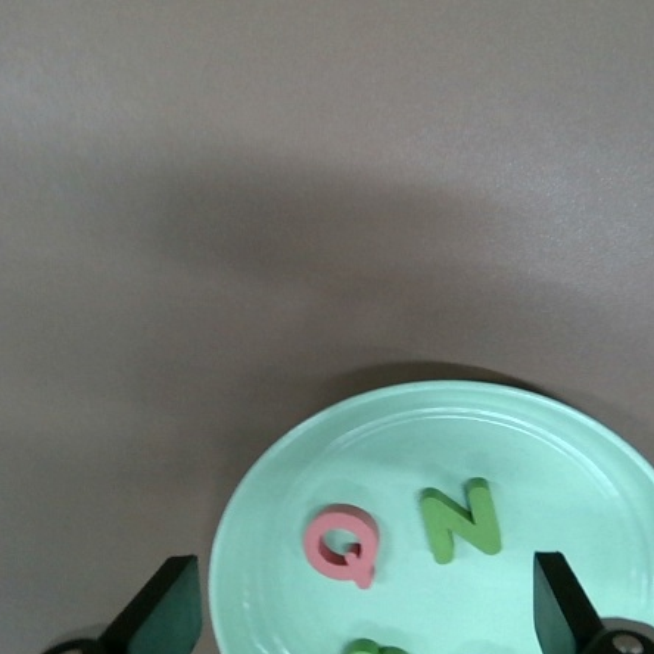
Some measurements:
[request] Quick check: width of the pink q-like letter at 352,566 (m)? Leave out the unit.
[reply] 0.031
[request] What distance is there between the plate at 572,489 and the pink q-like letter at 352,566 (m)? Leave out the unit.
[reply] 0.098
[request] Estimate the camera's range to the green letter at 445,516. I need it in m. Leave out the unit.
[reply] 0.234
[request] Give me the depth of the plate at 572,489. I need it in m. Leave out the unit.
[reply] 0.230
